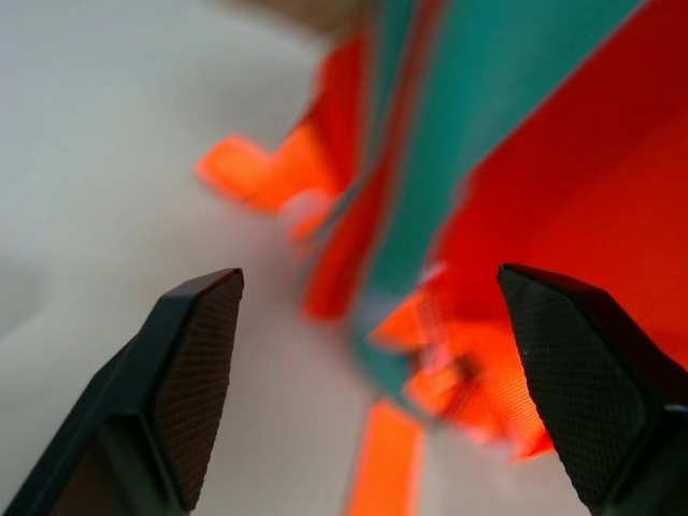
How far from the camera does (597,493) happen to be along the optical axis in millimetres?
67

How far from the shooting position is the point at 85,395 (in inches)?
2.40

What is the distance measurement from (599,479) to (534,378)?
23 mm

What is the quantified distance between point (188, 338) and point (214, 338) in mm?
13

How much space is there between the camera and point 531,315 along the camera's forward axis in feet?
0.291

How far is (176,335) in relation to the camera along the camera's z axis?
6.7cm

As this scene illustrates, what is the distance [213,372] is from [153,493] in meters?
0.022

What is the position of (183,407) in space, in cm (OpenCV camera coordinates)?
(-2.4, 2.4, 6.6)

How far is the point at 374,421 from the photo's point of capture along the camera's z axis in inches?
8.32

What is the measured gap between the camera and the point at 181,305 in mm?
73

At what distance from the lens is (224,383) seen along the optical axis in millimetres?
88

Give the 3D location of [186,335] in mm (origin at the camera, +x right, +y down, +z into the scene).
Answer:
(-24, 13, 68)

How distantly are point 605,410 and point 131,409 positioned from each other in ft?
0.228

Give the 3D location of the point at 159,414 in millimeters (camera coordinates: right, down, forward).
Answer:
(-25, 22, 59)

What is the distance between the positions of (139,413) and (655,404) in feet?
0.228

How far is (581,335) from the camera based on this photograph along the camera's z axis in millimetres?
71

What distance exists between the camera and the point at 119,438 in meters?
0.057

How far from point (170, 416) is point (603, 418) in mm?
66
